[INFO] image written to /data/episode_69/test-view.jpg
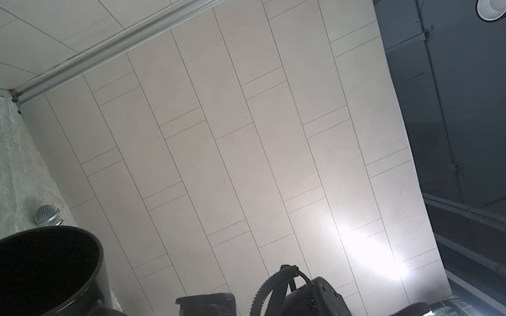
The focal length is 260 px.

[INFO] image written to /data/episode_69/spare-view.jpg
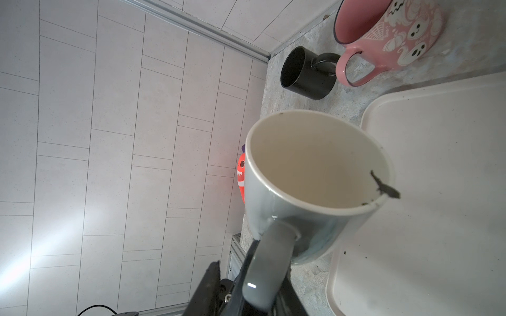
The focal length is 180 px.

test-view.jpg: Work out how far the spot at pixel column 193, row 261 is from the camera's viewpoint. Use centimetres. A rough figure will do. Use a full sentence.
The distance between the lens and the spot at pixel column 193, row 261 is 74 centimetres.

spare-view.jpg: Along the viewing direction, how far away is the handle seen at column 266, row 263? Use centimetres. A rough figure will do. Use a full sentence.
The scene depth at the handle seen at column 266, row 263 is 7 centimetres.

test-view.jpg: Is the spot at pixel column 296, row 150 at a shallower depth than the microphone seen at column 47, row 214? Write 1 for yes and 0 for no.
0

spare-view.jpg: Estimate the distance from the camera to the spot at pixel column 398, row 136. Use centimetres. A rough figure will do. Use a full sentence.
Relative to the camera, the spot at pixel column 398, row 136 sits at a depth of 28 centimetres.

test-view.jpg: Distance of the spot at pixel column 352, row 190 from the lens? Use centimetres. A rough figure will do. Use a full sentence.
From where the picture was taken, the spot at pixel column 352, row 190 is about 79 centimetres away.

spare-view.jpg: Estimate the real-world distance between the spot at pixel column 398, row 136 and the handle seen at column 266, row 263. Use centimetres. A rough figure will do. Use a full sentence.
The Euclidean distance from the spot at pixel column 398, row 136 to the handle seen at column 266, row 263 measures 33 centimetres.

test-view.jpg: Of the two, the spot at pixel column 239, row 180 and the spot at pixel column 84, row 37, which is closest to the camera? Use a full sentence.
In the comparison between the spot at pixel column 239, row 180 and the spot at pixel column 84, row 37, the closer to the camera is the spot at pixel column 84, row 37.

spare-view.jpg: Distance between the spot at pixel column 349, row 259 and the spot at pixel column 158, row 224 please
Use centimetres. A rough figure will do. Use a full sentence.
The direct distance between the spot at pixel column 349, row 259 and the spot at pixel column 158, row 224 works out to 64 centimetres.

